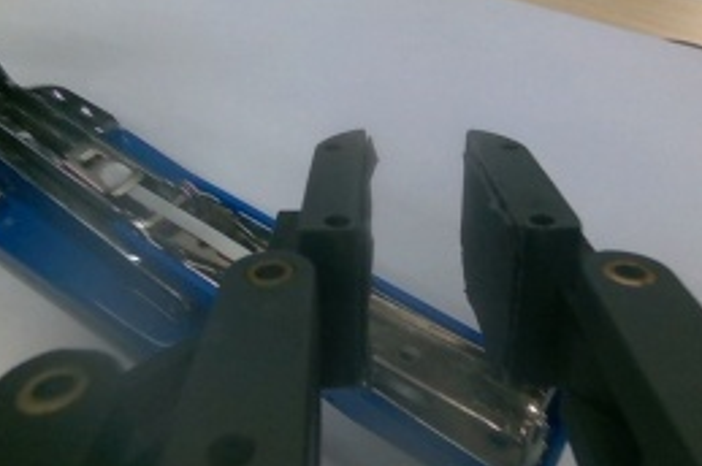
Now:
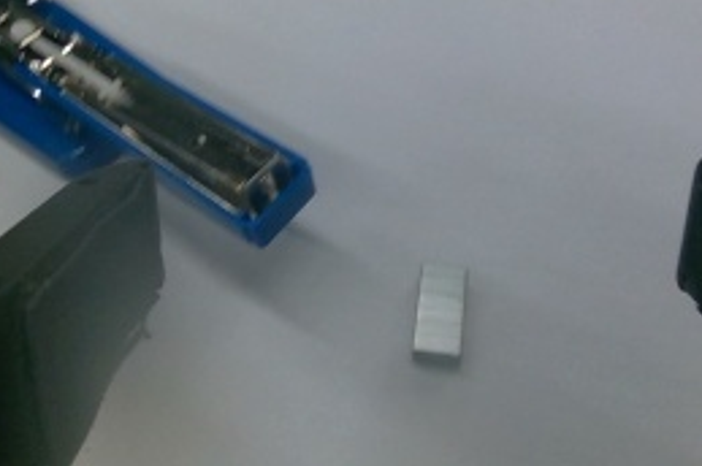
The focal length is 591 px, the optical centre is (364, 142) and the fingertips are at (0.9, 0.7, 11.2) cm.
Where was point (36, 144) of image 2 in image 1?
[113, 323]
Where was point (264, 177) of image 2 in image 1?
[540, 420]
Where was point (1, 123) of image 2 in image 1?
[68, 292]
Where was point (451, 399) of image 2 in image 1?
out of view
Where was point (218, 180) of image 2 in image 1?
[468, 421]
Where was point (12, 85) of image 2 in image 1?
[84, 241]
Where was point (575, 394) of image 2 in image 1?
out of view
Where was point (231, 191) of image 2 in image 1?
[492, 438]
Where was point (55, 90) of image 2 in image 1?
[175, 259]
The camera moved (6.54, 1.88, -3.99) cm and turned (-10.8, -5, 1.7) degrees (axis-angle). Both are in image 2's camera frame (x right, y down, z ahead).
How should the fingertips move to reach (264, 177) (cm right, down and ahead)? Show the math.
Same point in image 1: (540, 420)
Lens distortion: small
Without the rotation = (540, 420) rotated by (10.8, 5, -1.7) degrees = (590, 294)
Shift in x = 590 − 264 = 326 px
Pixels from centre = 590 − 364 = 226 px
Depth = (focal length × move right − pixels from centre × move ahead) ÷ shift = (591 × 6.54 − 226 × (-3.99)) ÷ 326 = (3865.14 − (-901.74)) ÷ 326 = 4766.88 ÷ 326 = 14.6 cm
Right of the camera = (x − centre x) × depth ÷ focal length = (264 − 364) × 14.6 ÷ 591 = -2.5 cm
Down from the camera = (y − centre y) × depth ÷ focal length = (177 − 142) × 14.6 ÷ 591 = 0.9 cm
Offset = (right, down, depth) − fingertips = (-2.5, 0.9, 14.6) − (0.9, 0.7, 11.2) = (-3.4, 0.2, 3.4) cm
Between the fingers? no
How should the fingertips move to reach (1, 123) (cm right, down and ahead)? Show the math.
Same point in image 1: (68, 292)
Lens distortion: small
Without the rotation = (68, 292) rotated by (10.8, 5, -1.7) degrees = (140, 181)
Shift in x = 140 − 1 = 139 px
Pixels from centre = 140 − 364 = -224 px
Depth = (focal length × move right − pixels from centre × move ahead) ÷ shift = (591 × 6.54 − (-224) × (-3.99)) ÷ 139 = (3865.14 − 893.76) ÷ 139 = 2971.38 ÷ 139 = 21.4 cm
Right of the camera ≈ -13.3 cm
Down from the camera ≈ -0.7 cm
Offset = (right, down, depth) − fingertips = (-13.3, -0.7, 21.4) − (0.9, 0.7, 11.2) = (-14.2, -1.4, 10.2) cm
Between the fingers? no
